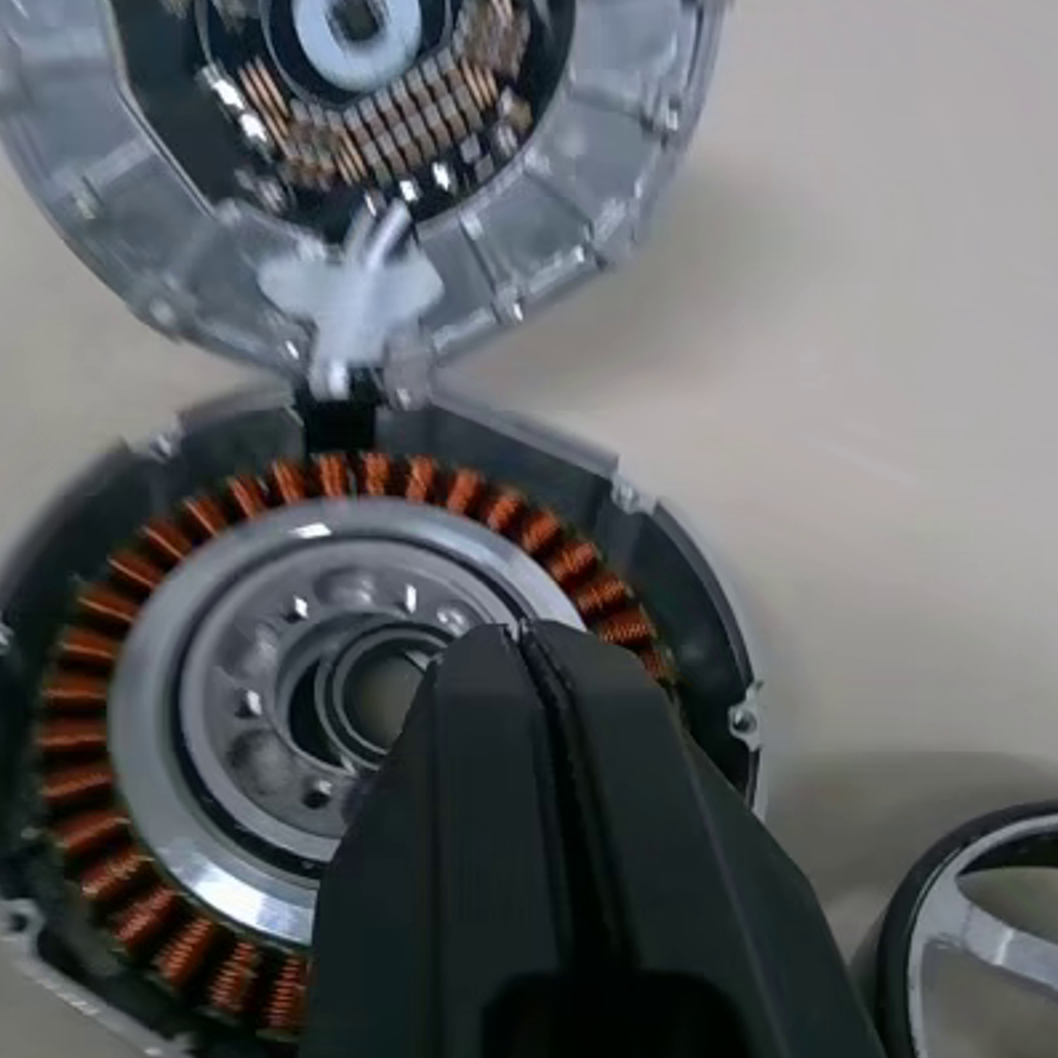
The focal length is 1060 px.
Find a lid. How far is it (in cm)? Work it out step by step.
Position in the image: (337, 131)
Edge pixels: (9, 147), (683, 147)
Apparent size = 683 - 9 = 674 px
Real size ~ 8.6 cm
Depth = focal length * real size / apparent size = 1060 * 8.6 / 674 = 13.5 cm
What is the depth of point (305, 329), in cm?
14.3
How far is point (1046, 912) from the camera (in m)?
0.14
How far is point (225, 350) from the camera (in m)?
0.14
